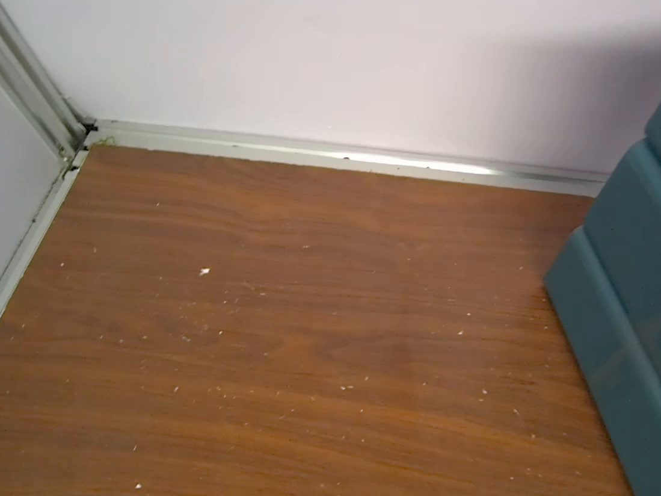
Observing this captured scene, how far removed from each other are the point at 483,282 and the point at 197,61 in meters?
0.347

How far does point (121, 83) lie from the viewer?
0.486m

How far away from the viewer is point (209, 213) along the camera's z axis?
17.01 inches

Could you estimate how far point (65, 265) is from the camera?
16.02 inches

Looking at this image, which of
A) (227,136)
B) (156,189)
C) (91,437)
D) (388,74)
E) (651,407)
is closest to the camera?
(651,407)

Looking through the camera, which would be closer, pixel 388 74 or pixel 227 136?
pixel 388 74

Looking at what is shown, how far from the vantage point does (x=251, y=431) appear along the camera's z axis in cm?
30.6

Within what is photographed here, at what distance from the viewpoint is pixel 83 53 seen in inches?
18.40

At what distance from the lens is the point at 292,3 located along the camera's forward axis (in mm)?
384

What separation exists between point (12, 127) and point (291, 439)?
39.9cm

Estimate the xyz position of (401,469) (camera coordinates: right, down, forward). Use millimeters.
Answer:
(54, 156, 282)

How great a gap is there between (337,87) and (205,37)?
12.8 cm

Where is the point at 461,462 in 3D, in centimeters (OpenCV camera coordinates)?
(10.0, 15.3, 28.1)

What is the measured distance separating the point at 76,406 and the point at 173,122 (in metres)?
0.305

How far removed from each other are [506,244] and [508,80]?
0.144 metres

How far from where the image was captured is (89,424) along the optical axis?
0.320 meters

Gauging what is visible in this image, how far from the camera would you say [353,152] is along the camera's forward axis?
0.470m

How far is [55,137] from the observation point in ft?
1.633

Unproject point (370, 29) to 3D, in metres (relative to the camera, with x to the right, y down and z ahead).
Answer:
(0.039, -0.176, 0.385)

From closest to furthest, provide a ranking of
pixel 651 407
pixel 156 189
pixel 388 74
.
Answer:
pixel 651 407
pixel 388 74
pixel 156 189

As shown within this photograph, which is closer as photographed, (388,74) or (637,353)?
(637,353)

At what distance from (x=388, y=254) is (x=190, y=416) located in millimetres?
216

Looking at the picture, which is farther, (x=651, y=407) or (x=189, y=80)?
(x=189, y=80)
